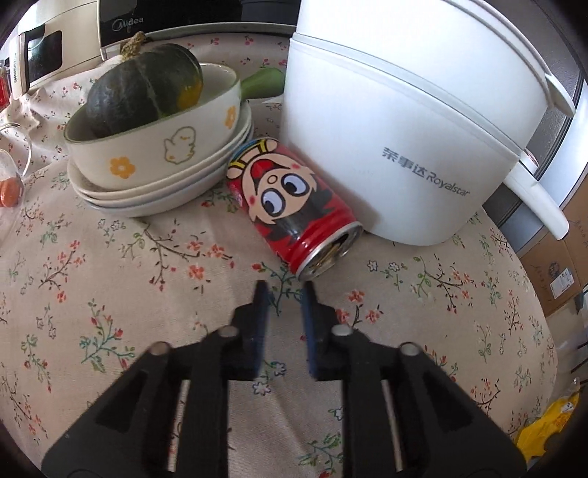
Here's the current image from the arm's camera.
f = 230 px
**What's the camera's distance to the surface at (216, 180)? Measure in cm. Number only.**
15.3

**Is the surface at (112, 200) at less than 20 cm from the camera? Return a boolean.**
True

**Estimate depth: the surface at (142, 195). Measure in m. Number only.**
0.119

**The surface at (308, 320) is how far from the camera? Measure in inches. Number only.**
3.5

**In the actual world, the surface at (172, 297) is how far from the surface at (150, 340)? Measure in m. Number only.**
0.031

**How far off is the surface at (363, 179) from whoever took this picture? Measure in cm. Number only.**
12.7

